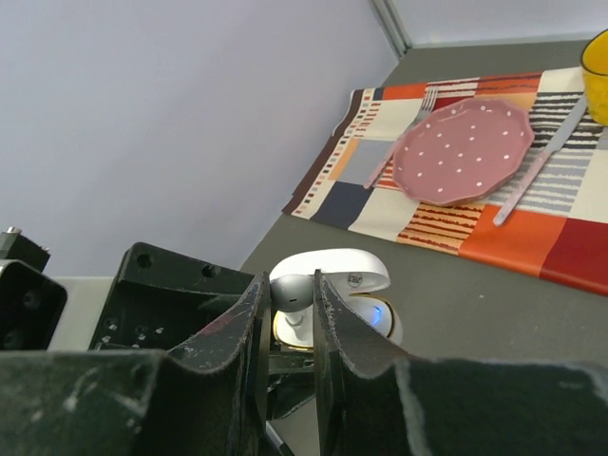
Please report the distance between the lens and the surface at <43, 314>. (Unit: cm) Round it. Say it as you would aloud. Seventeen centimetres.
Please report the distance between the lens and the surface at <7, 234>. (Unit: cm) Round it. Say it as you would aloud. Seventeen centimetres.
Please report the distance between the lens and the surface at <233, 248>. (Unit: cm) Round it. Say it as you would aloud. Seventy-five centimetres.
